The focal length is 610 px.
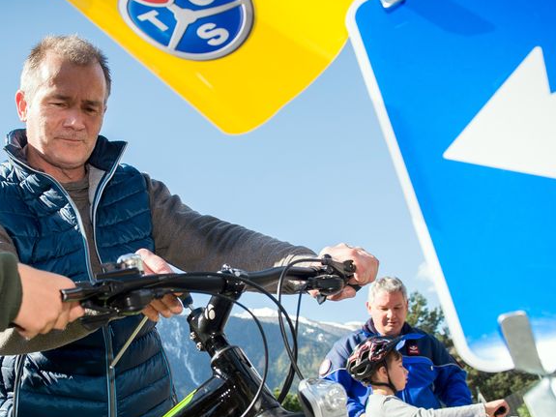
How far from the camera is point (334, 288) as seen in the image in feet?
5.82

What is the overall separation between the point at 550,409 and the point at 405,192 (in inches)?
20.7

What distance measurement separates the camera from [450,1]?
1.47 metres

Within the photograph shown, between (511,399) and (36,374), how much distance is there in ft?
16.7

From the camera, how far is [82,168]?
8.29 ft

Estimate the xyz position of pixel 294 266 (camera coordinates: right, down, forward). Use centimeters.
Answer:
(4, 16, 174)

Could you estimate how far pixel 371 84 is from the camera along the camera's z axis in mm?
1508

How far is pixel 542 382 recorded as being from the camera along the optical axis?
3.95ft

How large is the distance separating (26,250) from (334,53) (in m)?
3.20

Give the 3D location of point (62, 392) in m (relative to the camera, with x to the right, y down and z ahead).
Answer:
(-0.75, 0.64, 2.04)

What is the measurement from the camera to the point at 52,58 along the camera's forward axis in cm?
245

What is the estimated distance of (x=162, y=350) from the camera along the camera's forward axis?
2371 millimetres

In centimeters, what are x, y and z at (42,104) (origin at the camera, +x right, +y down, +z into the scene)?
(-95, -42, 241)

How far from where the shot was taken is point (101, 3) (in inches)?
189

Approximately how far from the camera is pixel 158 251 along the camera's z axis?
2603 mm

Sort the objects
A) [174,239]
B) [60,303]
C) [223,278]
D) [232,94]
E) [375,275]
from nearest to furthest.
1. [60,303]
2. [223,278]
3. [375,275]
4. [174,239]
5. [232,94]

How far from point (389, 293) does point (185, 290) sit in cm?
357

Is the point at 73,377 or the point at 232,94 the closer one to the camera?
the point at 73,377

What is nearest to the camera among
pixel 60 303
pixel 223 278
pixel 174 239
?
pixel 60 303

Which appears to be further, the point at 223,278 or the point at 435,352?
the point at 435,352

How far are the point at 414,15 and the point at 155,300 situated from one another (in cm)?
92

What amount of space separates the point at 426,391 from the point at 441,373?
366mm

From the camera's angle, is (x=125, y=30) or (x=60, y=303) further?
(x=125, y=30)
